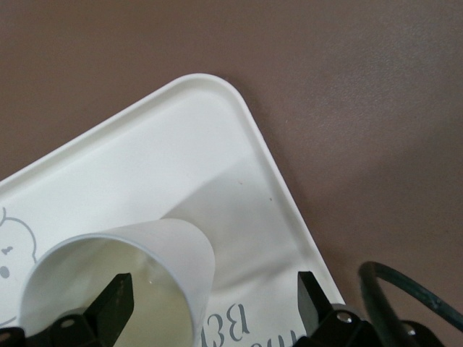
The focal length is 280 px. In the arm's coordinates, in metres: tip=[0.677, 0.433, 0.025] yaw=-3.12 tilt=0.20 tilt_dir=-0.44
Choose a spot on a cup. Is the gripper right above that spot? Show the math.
Cup: pixel (166, 253)
Spot straight below the gripper: (214, 276)
Offset right in the image ~ -0.012 m
Offset up in the image ~ 0.025 m
Image right, in the arm's axes = (cos(yaw), sin(yaw)) = (cos(-3.12), sin(-3.12)) = (-1.000, -0.022)
Image up, in the arm's axes = (-sin(yaw), cos(yaw)) = (0.022, -1.000)
Move = offset right * image right + offset up * image up = -0.012 * (-1.000, -0.022) + 0.025 * (0.022, -1.000) = (0.013, -0.025) m
Target = tip + move = (0.677, 0.433) + (0.013, -0.025) = (0.690, 0.408) m
Length of the move = sqrt(0.013**2 + (-0.025)**2) = 0.028 m
Lined up (within 0.02 m)? 0.028 >= 0.02, so no
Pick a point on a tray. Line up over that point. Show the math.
Tray: pixel (184, 155)
Spot straight below the gripper: (214, 276)
Offset right in the image ~ -0.025 m
Offset up in the image ~ 0.072 m
Image right, in the arm's axes = (cos(yaw), sin(yaw)) = (cos(-3.12), sin(-3.12)) = (-1.000, -0.022)
Image up, in the arm's axes = (-sin(yaw), cos(yaw)) = (0.022, -1.000)
Move = offset right * image right + offset up * image up = -0.025 * (-1.000, -0.022) + 0.072 * (0.022, -1.000) = (0.027, -0.071) m
Target = tip + move = (0.677, 0.433) + (0.027, -0.071) = (0.704, 0.362) m
Length of the move = sqrt(0.027**2 + (-0.071)**2) = 0.076 m
Lined up to begin with (within 0.02 m)? 0.076 >= 0.02, so no
